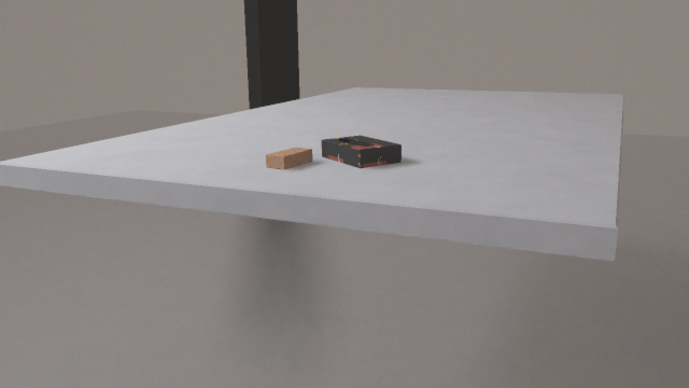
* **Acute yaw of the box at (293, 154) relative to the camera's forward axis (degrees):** 33
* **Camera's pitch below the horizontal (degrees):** 14
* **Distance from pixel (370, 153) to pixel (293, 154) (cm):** 8.9
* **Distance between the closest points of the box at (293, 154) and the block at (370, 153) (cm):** 2.5
